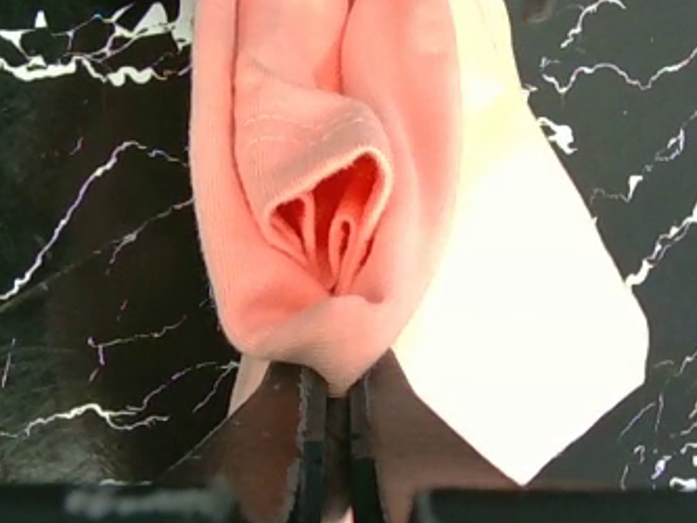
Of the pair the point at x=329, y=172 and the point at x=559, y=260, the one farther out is the point at x=559, y=260.
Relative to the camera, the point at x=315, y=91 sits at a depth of 0.16 m.
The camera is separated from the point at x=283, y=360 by 0.12 m.
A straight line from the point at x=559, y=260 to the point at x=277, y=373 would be 0.19 m long.
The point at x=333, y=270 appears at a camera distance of 0.13 m.
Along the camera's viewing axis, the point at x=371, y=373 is 0.12 m out.
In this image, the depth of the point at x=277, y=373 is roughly 0.12 m.
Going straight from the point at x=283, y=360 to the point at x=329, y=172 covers 0.03 m.
